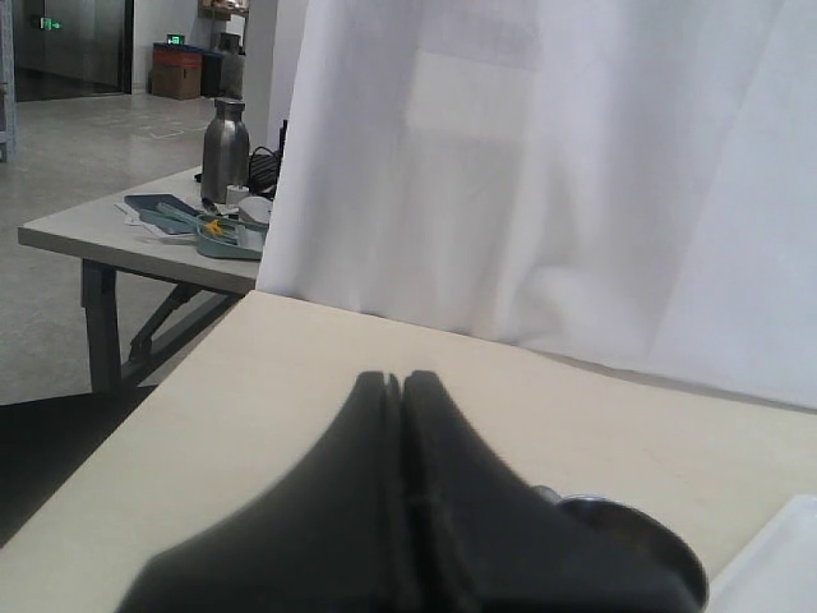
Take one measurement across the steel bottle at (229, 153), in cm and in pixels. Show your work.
Physical span ≈ 8.4 cm
Edges: (203, 152), (250, 155)
Apparent span = sqrt((250 - 203)^2 + (155 - 152)^2) = 47 px
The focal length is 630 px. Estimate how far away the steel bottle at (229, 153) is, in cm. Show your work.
Distance from the camera = focal length * physical span / apparent span = 630 * 8.4 / 47 = 112.6 cm
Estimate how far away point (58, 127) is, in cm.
409.6
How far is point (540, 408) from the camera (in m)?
0.598
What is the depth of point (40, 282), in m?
2.202
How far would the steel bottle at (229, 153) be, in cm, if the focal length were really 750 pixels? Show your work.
Distance from the camera = focal length * physical span / apparent span = 750 * 8.4 / 47 = 134.0 cm
